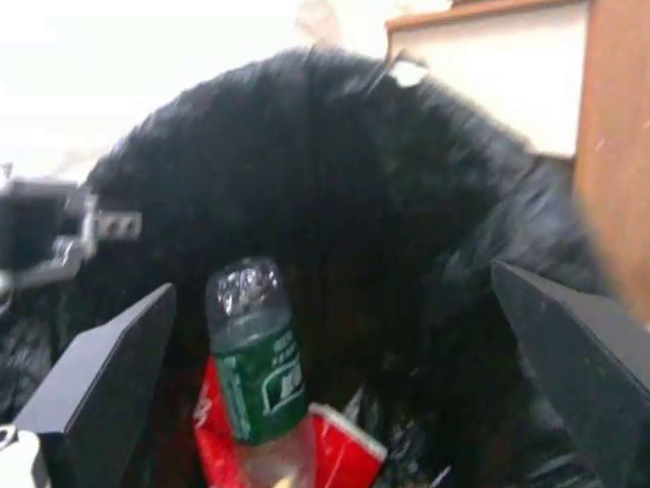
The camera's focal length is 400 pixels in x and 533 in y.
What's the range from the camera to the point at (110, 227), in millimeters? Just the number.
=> 235
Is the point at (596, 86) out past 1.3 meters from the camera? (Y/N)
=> N.
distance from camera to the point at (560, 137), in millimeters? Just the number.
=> 549
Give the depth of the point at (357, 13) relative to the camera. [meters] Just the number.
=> 0.88
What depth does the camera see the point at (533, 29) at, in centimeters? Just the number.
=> 54
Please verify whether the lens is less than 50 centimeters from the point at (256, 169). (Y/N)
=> Y.
